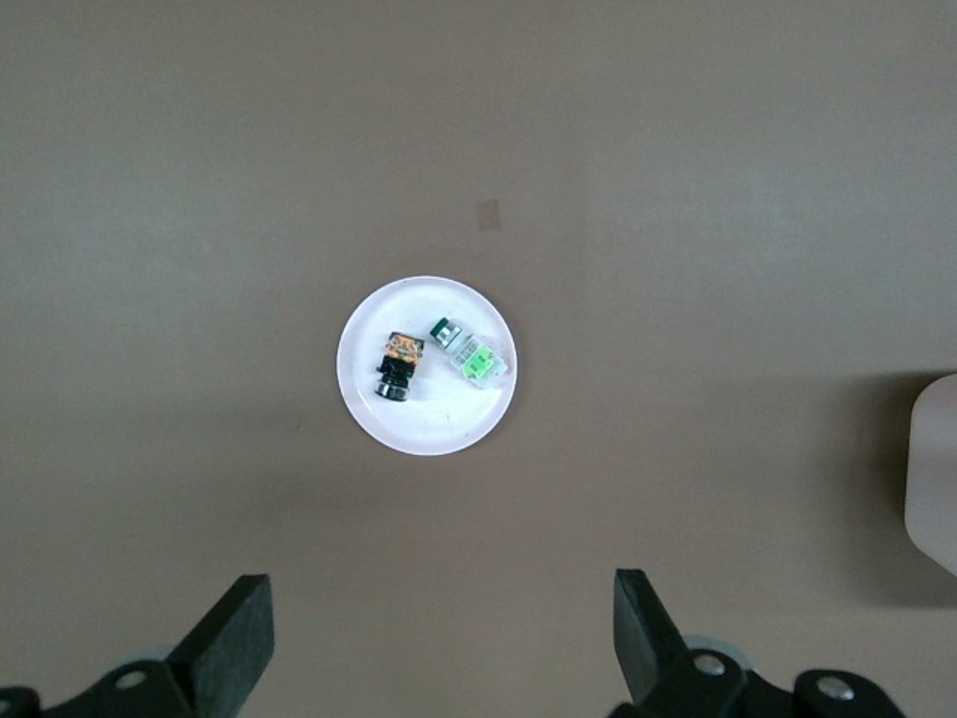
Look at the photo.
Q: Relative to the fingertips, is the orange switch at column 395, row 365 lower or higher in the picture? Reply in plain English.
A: In the picture, the orange switch at column 395, row 365 appears higher than the fingertips.
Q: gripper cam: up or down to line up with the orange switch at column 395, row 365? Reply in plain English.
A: Go up.
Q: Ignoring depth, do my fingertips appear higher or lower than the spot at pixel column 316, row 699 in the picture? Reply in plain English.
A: The fingertips are higher in the picture.
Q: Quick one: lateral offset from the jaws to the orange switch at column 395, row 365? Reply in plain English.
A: It comes to 7.8 cm left.
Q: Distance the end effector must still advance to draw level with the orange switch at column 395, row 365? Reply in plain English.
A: 42.3 cm forward.
